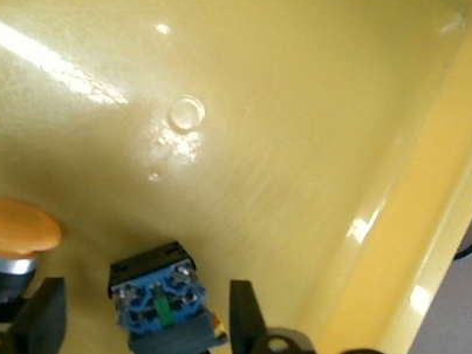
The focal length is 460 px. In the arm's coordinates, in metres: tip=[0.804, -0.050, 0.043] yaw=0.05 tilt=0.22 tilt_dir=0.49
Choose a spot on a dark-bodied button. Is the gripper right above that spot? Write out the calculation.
Dark-bodied button: pixel (166, 306)
Going straight down, the gripper lands at: (143, 286)
Gap right in the image ≈ 0.010 m
Gap up in the image ≈ -0.008 m
Image right, in the arm's axes = (cos(yaw), sin(yaw)) = (cos(0.05), sin(0.05)) = (0.999, 0.050)
Image up, in the arm's axes = (-sin(yaw), cos(yaw)) = (-0.050, 0.999)
Move = gap right × image right + gap up × image up = 0.010 × (0.999, 0.050) + (-0.008) × (-0.050, 0.999) = (0.010, -0.007) m
New position = tip + move = (0.804, -0.050) + (0.010, -0.007) = (0.814, -0.057) m
Distance to move = √(0.010² + (-0.007)²) = 0.012 m
Lined up (within 0.02 m)? 0.012 < 0.02, so yes
